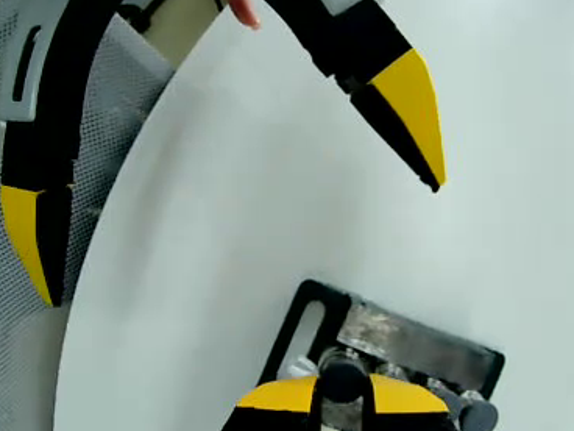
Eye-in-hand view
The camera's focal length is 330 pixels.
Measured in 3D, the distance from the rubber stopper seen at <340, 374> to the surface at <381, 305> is 0.080 metres.
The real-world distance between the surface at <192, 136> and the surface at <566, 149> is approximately 0.289 metres.
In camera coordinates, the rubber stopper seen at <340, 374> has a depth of 0.114 metres.
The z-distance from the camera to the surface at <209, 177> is 0.220 metres.
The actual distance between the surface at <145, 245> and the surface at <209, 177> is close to 0.066 metres.
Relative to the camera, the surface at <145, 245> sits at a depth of 0.216 metres.
